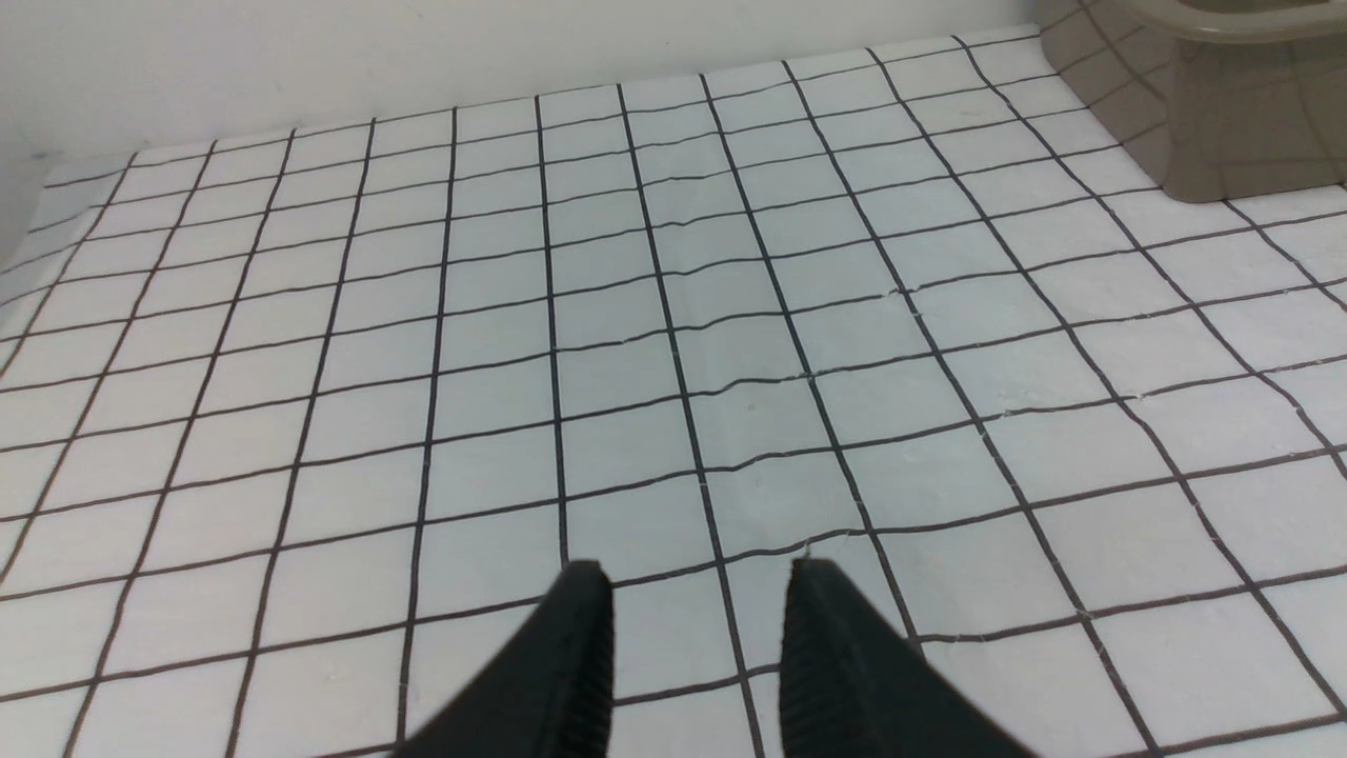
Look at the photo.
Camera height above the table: 236 mm
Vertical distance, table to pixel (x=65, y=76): 46 mm
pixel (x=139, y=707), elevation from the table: 0 mm
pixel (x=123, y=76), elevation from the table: 42 mm
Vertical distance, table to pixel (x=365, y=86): 17 mm
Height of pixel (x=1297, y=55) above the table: 73 mm
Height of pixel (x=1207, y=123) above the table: 42 mm
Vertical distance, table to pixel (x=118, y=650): 0 mm
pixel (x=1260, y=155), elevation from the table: 25 mm
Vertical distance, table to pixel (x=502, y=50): 27 mm
